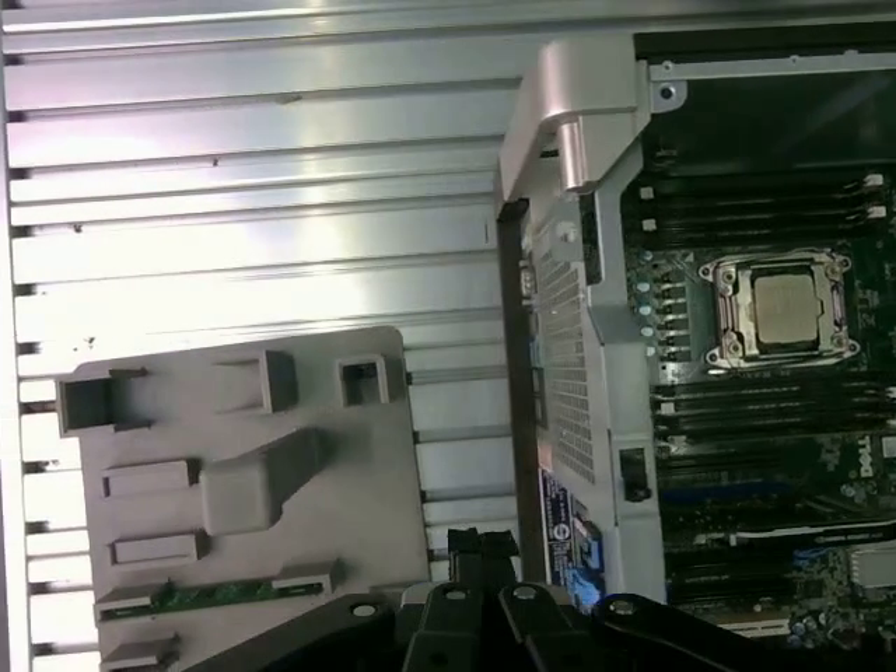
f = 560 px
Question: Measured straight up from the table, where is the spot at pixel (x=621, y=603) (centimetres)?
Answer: 25.9

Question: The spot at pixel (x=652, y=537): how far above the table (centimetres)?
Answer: 16.4

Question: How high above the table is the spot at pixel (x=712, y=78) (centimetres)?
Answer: 16.2

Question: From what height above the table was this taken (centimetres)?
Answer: 36.9

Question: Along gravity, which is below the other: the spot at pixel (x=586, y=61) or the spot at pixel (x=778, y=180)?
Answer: spot at pixel (x=778, y=180)

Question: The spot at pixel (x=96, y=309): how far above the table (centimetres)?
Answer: 0.0

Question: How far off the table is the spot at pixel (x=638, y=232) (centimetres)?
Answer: 2.0

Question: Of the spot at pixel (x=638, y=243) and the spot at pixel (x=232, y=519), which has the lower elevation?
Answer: spot at pixel (x=638, y=243)

